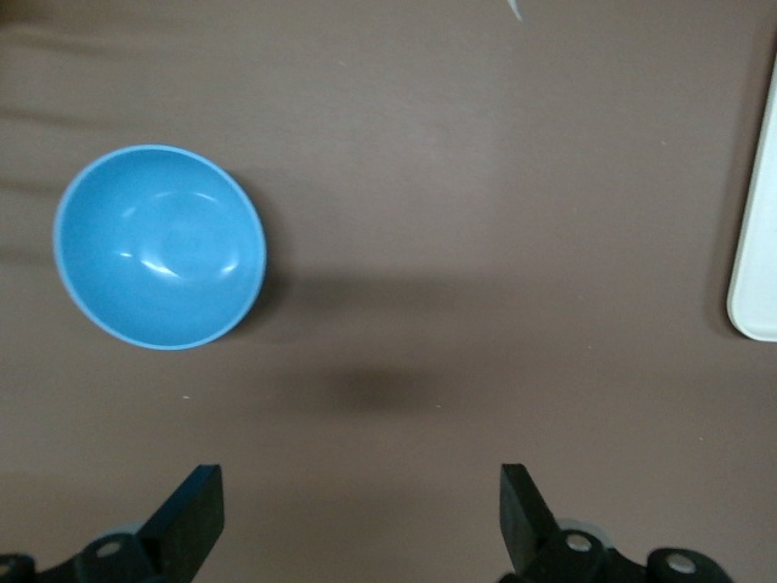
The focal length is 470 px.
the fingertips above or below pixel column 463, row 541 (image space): Above.
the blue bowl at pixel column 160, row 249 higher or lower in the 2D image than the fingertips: Higher.
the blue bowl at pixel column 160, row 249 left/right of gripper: Left.
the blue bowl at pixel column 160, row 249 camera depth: 13.7 in.
